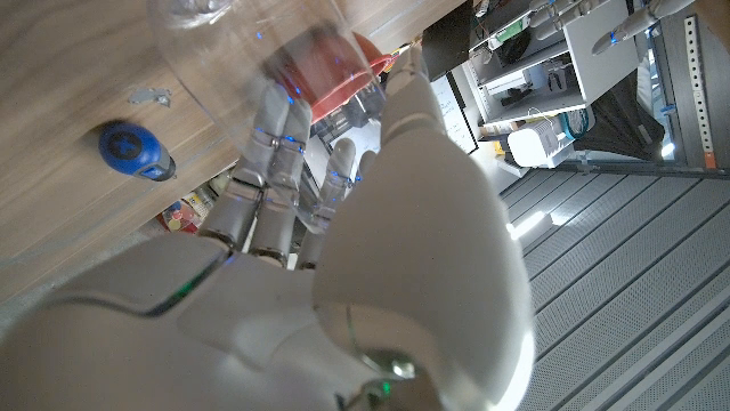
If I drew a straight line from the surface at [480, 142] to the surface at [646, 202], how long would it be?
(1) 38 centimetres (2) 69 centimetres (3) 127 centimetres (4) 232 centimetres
3
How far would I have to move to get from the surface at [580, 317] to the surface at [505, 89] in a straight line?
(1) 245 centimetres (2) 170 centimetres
2
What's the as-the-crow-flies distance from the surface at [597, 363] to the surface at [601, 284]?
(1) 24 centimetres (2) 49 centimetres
2
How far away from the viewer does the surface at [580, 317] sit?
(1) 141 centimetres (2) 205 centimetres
1
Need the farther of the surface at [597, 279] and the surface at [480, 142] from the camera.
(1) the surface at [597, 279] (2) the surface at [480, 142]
2
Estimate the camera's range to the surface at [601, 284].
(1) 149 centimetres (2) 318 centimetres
1
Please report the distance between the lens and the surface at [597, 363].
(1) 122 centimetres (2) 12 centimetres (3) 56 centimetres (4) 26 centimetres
1
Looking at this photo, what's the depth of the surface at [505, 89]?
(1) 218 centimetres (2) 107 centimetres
1
